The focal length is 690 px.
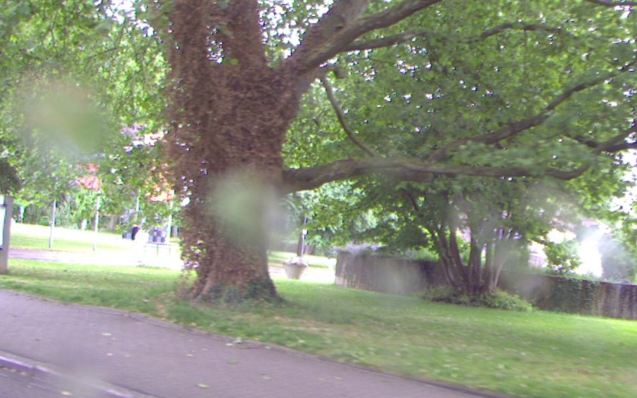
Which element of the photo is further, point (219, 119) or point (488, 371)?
point (219, 119)

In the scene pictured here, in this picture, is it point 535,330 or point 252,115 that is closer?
point 252,115

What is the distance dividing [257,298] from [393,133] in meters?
9.45

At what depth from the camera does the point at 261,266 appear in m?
13.4

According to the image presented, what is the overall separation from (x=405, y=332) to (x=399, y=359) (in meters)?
3.70

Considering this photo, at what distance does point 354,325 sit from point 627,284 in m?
15.4

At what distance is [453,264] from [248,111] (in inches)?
552

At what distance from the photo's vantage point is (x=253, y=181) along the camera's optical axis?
13.1 m

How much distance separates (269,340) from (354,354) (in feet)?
4.62

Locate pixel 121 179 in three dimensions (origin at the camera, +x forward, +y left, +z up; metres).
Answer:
(21.04, 5.52, 0.46)

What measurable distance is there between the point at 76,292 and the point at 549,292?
57.1ft

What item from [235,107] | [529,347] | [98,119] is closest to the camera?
[529,347]

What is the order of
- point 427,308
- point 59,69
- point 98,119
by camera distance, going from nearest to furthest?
1. point 59,69
2. point 427,308
3. point 98,119

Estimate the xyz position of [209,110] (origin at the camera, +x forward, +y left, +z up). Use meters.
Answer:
(12.19, 1.74, 1.38)

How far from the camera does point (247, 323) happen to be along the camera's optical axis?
11.2m

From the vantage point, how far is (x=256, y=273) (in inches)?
526

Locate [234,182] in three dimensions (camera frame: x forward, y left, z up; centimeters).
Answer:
(1301, 146, 25)

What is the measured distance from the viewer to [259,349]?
31.6ft

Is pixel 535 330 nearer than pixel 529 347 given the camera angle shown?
No

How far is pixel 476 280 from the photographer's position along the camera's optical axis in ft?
83.5

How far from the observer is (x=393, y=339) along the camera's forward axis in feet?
36.3

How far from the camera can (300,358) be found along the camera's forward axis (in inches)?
367

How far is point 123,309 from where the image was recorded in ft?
40.1
